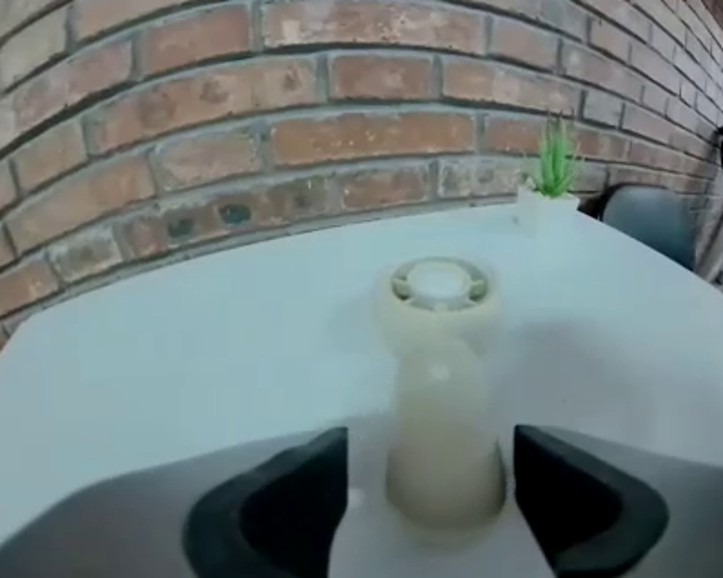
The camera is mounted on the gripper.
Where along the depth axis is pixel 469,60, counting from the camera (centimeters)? It's about 23.7 cm away.
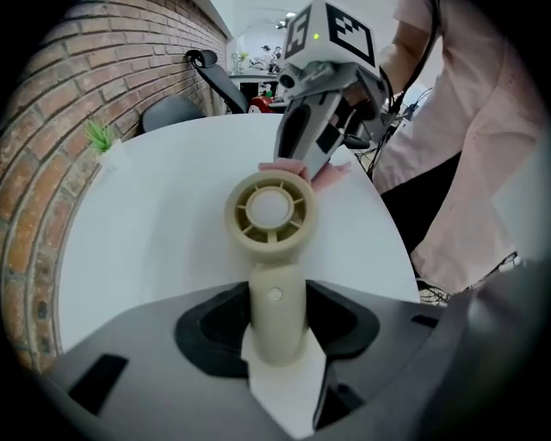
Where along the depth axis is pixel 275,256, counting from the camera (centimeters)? It's about 7.7 cm away.
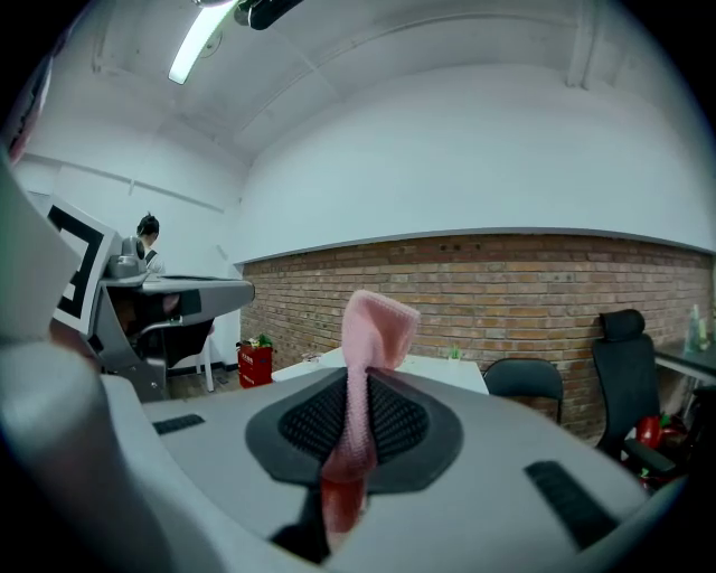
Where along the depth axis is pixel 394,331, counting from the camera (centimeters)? It's about 11.1 cm away.
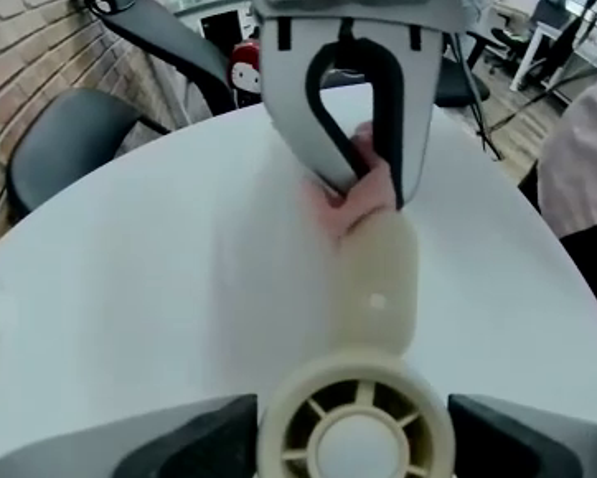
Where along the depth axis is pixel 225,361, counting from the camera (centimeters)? It's about 12.7 cm away.
